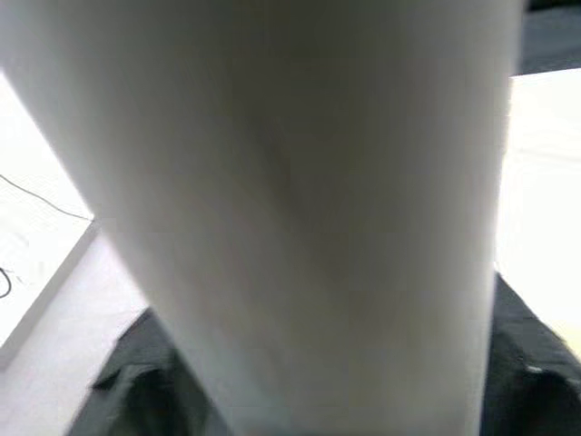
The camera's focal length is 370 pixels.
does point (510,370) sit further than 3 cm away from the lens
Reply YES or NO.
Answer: YES
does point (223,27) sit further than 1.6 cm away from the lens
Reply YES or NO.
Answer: YES
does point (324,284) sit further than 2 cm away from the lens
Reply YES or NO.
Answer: YES
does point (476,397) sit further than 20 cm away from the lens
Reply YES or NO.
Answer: NO
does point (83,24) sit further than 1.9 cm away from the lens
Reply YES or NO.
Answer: YES
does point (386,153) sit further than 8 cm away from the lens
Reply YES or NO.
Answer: NO
